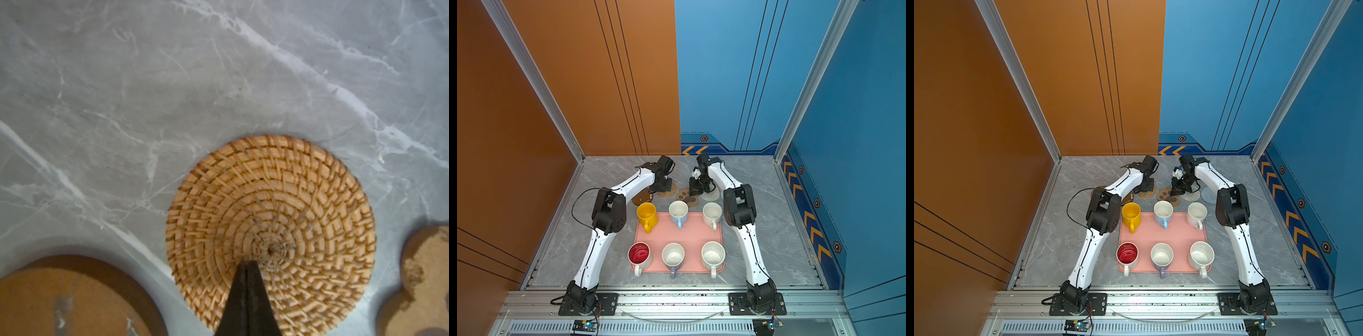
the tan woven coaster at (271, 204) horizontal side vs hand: Right.
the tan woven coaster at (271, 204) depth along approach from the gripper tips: 14 millimetres.
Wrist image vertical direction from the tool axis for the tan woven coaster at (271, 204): Up.
